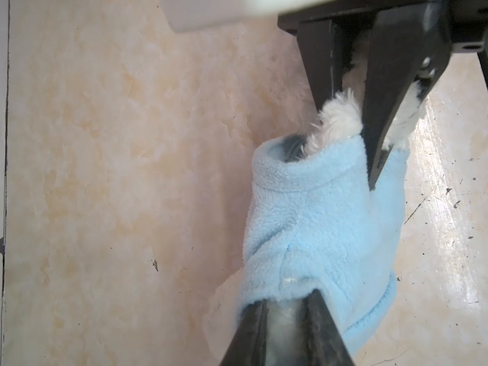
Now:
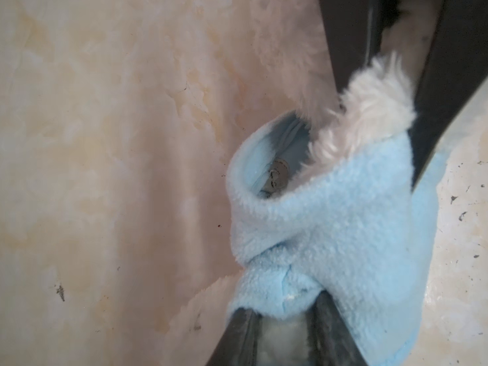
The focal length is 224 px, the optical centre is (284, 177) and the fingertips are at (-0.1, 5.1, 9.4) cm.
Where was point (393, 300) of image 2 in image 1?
[364, 253]
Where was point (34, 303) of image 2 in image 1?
[139, 272]
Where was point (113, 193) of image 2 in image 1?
[187, 195]
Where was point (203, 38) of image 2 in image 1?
[245, 78]
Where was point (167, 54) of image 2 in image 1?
[221, 92]
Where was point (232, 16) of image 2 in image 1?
[266, 60]
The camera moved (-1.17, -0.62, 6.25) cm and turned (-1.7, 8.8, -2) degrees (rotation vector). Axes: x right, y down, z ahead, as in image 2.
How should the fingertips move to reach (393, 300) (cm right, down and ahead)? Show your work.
Match in image 1: (364, 253)
Lens distortion: small
With the camera's turn undone = (364, 253) rotated by (1.7, -8.8, 2) degrees = (324, 245)
Parallax in x = 324 − 393 = -69 px
Pixels from centre = 324 − 284 = 40 px
Depth = (focal length × move right − pixels from centre × move ahead) / parallax = (224 × (-1.17) − 40 × 6.25) / (-69) = (-262.08 − 250) / (-69) = -512.08 / (-69) = 7.4 cm
Right of the camera ≈ 3.6 cm
Down from the camera ≈ 3.8 cm
Offset = (right, down, depth) − fingertips = (3.6, 3.8, 7.4) − (-0.1, 5.1, 9.4) = (3.7, -1.3, -2.0) cm
Is that point where the fingertips would close? no
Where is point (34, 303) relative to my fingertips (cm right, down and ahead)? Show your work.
Match in image 1: (139, 272)
Lens distortion: small
With the camera's turn undone = (139, 272) rotated by (1.7, -8.8, 2) degrees = (83, 269)
Parallax in x = 83 − 34 = 49 px
Pixels from centre = 83 − 284 = -201 px
Depth = (focal length × move right − pixels from centre × move ahead) / parallax = (224 × (-1.17) − (-201) × 6.25) / 49 = (-262.08 − (-1256.25)) / 49 = 994.17 / 49 = 20.3 cm
Right of the camera ≈ -22.9 cm
Down from the camera ≈ 10.7 cm
Offset = (right, down, depth) − fingertips = (-22.9, 10.7, 20.3) − (-0.1, 5.1, 9.4) = (-22.8, 5.6, 10.9) cm
Is that point where the fingertips would close? no
